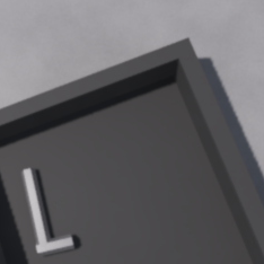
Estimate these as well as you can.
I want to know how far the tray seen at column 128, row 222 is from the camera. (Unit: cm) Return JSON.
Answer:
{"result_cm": 20.4}
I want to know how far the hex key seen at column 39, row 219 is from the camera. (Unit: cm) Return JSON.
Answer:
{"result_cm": 19.6}
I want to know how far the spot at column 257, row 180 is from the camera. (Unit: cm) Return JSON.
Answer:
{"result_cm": 21.4}
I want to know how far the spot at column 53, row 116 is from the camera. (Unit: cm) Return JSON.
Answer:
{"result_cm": 21.0}
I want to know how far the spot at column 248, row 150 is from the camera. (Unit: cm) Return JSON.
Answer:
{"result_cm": 21.7}
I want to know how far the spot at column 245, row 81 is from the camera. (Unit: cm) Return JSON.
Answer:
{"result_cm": 22.6}
